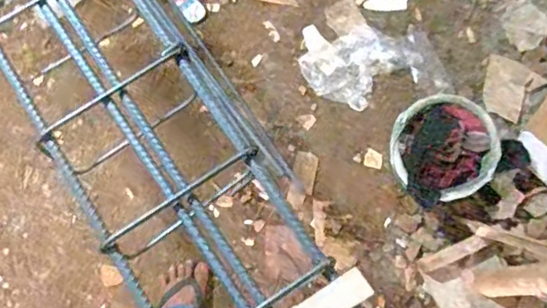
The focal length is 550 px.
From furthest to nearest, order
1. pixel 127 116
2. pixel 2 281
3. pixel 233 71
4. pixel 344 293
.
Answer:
pixel 233 71 > pixel 2 281 > pixel 127 116 > pixel 344 293

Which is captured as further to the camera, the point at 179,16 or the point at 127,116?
the point at 179,16

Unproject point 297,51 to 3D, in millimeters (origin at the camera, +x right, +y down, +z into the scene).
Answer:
(63, -282, 1545)

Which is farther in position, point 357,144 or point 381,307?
point 357,144

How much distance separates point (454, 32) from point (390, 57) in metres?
0.197

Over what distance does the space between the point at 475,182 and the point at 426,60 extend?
372 mm

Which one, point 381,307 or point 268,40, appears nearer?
point 381,307

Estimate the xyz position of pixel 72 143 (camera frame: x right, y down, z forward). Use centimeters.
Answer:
(-52.5, -2.8, 139.9)

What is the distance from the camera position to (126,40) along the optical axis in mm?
1456

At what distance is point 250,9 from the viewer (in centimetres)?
156.8

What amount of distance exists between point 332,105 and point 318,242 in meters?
0.376

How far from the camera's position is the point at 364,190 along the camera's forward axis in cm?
143.2

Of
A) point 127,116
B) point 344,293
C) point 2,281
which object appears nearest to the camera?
point 344,293

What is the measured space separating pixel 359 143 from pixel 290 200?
252 millimetres

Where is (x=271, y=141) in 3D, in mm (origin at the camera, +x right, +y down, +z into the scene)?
(-7, -32, 1444)

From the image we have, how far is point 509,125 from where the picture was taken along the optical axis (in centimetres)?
147.7

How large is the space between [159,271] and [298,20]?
0.792 meters

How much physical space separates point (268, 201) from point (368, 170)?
0.284 meters

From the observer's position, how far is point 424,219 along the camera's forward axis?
54.51 inches

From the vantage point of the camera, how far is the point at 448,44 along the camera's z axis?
1.561 m

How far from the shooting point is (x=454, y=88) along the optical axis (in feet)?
5.006

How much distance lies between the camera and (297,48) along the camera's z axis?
1.549 metres

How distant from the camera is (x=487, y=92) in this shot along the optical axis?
1.550m
